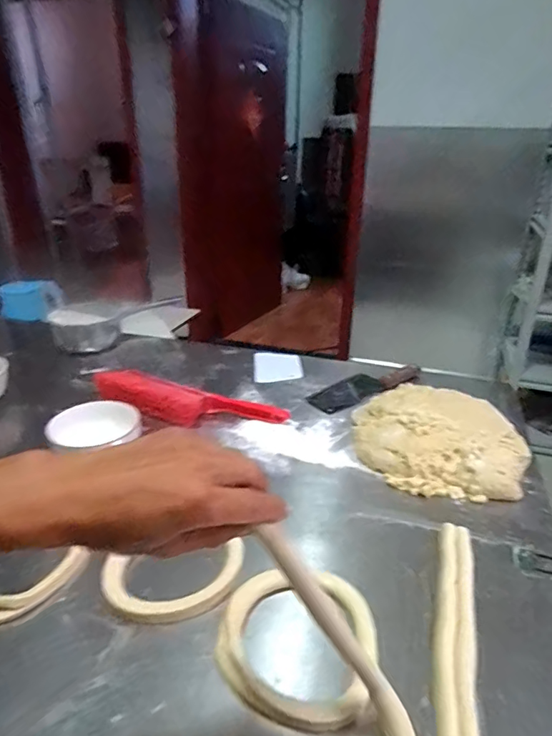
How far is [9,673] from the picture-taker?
48.3 cm

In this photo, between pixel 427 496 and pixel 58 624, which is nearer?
pixel 58 624

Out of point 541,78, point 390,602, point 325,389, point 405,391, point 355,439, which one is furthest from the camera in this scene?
point 541,78

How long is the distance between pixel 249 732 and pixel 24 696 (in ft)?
0.71

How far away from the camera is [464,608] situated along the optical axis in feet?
1.74

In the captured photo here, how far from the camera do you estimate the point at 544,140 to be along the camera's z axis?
2224 millimetres

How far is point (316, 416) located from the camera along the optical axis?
0.95 m

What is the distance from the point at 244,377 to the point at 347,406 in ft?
0.80

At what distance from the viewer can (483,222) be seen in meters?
2.53

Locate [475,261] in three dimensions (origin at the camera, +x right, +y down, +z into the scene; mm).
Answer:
(1064, -571, 2613)

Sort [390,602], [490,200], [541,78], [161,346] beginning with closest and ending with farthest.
[390,602], [161,346], [541,78], [490,200]

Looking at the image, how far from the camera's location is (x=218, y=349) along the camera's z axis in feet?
4.07

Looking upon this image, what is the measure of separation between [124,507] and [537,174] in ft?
8.53

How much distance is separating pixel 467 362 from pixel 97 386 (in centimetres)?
221.0

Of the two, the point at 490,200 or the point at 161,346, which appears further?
the point at 490,200

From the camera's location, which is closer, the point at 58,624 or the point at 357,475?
the point at 58,624

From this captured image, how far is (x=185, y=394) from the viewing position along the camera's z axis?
952mm

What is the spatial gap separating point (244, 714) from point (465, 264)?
2.60 metres

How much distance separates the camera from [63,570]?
58.7cm

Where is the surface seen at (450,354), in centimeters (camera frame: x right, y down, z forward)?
(98.1, -7.9, 275.6)

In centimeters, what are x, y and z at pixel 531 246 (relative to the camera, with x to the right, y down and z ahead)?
(126.3, -60.2, 241.7)

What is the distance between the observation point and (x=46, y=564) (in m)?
0.61

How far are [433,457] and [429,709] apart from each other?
0.36 meters
